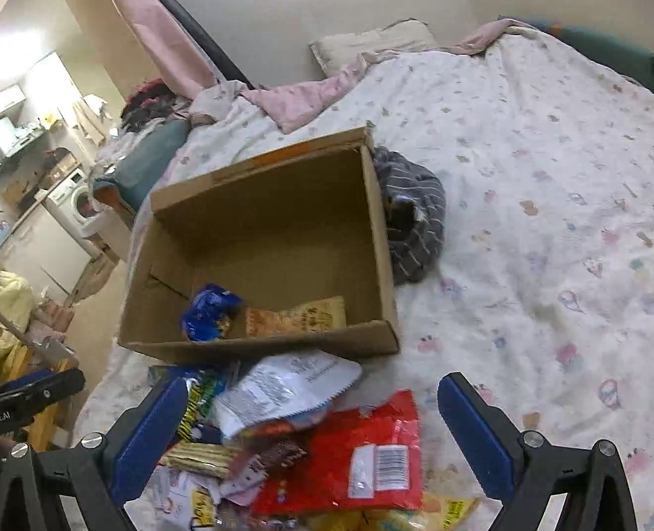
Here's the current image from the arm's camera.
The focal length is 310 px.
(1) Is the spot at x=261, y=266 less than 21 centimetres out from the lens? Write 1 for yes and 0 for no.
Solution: 0
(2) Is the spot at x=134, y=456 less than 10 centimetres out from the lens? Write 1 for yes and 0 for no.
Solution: 1
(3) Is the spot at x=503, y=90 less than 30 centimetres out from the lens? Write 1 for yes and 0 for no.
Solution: 0
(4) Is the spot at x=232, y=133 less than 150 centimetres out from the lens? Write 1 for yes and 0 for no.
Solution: 1
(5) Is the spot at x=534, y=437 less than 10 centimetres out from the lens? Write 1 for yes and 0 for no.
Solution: 1
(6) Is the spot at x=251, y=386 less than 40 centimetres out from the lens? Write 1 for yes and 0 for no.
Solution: 1
